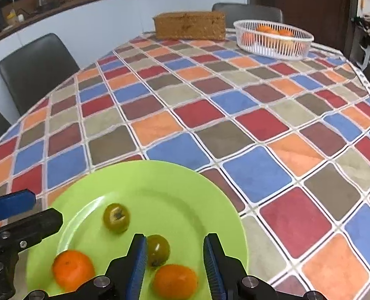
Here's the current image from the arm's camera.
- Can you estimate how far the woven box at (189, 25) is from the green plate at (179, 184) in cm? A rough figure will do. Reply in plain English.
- Roughly 68 centimeters.
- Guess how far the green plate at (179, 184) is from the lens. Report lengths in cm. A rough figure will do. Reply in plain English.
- 24 centimeters from the camera.
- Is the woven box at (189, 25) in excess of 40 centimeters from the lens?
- yes
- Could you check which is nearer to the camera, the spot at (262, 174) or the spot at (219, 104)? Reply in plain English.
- The spot at (262, 174) is the nearer one.
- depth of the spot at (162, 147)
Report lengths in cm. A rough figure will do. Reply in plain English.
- I'd estimate 31 centimeters.
